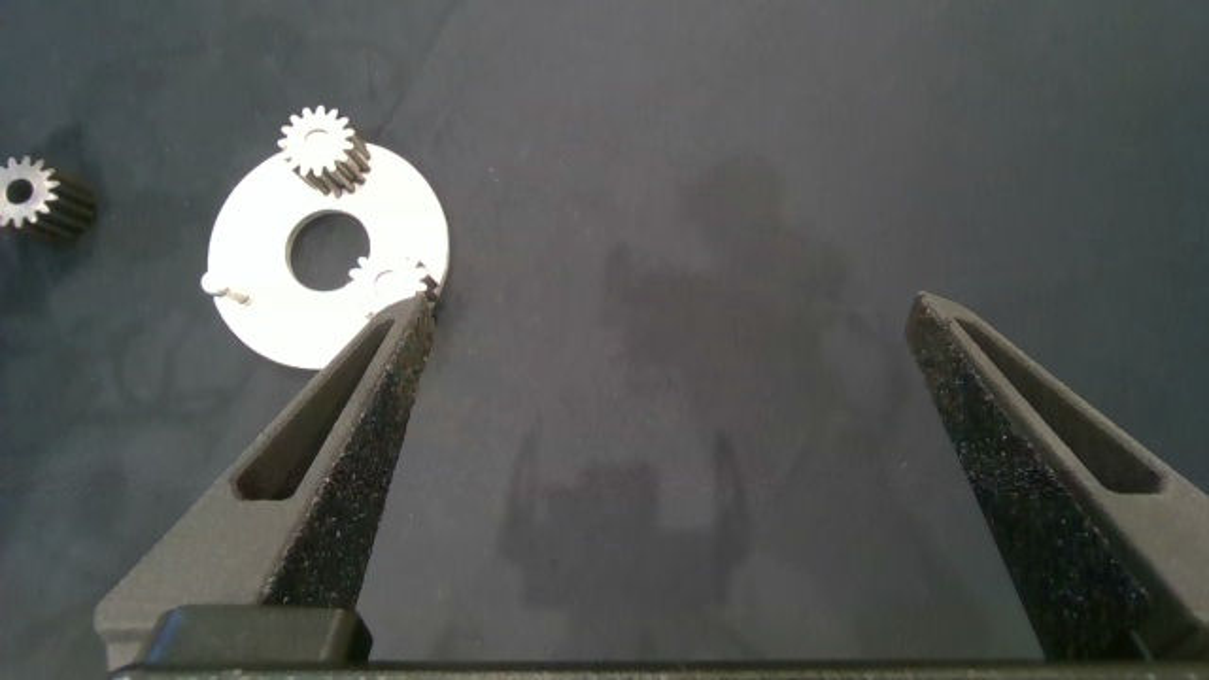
- How far should the gear @ x=325, y=150 move left/right, up/down and forward/back, in the camera's frame, to reach where the white disc @ x=295, y=322 is?
- left 2.2 centimeters, down 9.5 centimeters, forward 1.2 centimeters
- Does the gear have a width below 2.3 centimeters? Reply YES or NO.
- NO
